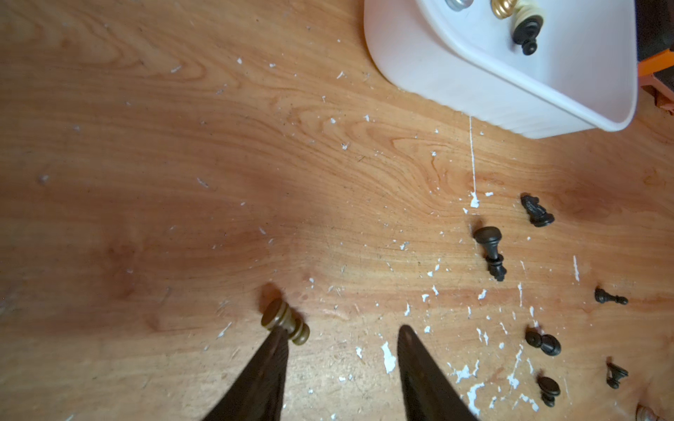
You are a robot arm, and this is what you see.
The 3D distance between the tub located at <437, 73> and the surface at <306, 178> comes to 3.9 inches.
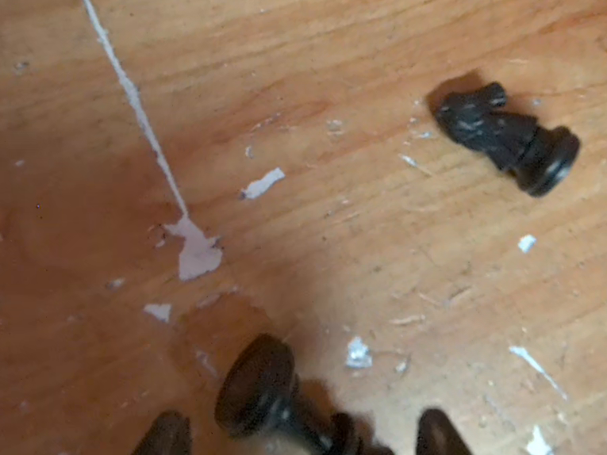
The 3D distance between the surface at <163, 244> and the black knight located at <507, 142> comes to 3.3 inches.
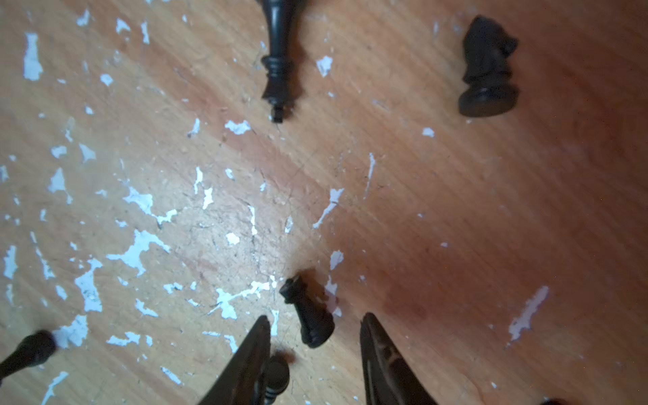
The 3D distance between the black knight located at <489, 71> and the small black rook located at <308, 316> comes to 4.5 inches.
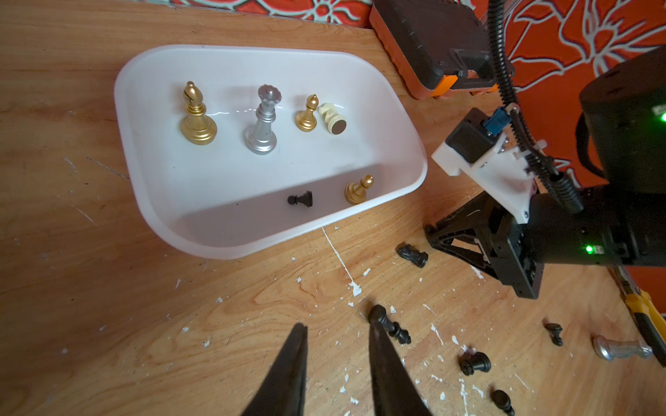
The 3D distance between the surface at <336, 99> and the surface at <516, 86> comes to 22.0 inches.
